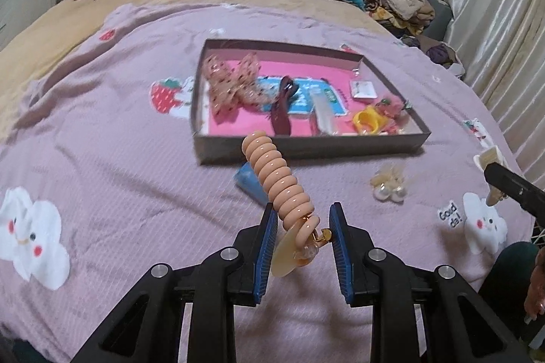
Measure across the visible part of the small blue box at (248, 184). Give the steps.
Real span ≈ 3.9 cm
Opposite edges: (239, 168), (260, 206)
Span in pixels = √((260 − 239)² + (206 − 168)²) = 43 px
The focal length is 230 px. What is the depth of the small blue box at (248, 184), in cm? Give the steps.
Depth = focal length × real span ÷ span in pixels = 230 × 3.9 ÷ 43 = 20.9 cm
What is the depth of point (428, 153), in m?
0.319
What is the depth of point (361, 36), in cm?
63.6
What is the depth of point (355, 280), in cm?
6.6
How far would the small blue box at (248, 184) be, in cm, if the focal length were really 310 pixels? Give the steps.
Depth = focal length × real span ÷ span in pixels = 310 × 3.9 ÷ 43 = 28.1 cm
